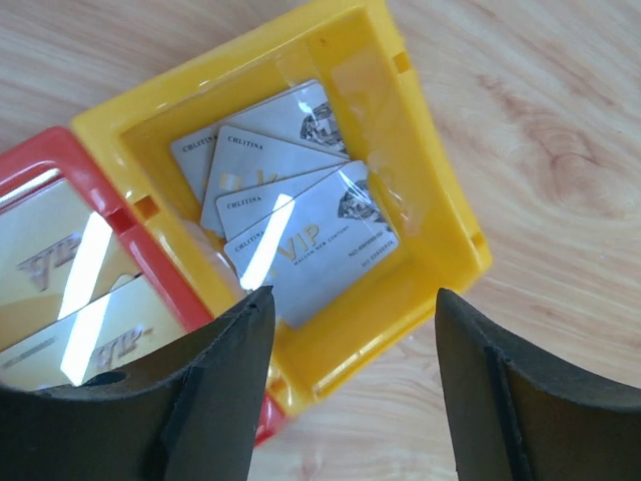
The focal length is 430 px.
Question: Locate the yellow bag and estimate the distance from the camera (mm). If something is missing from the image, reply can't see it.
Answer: can't see it

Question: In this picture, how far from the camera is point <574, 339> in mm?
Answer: Somewhere near 347 mm.

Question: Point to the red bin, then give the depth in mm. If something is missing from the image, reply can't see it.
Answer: <26, 170>, 144 mm

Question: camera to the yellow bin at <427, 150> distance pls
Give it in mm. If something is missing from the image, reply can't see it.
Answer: I'd estimate 184 mm.

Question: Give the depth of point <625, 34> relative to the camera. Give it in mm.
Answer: 297 mm, roughly.

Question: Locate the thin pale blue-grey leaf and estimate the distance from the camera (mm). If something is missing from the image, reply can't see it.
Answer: can't see it

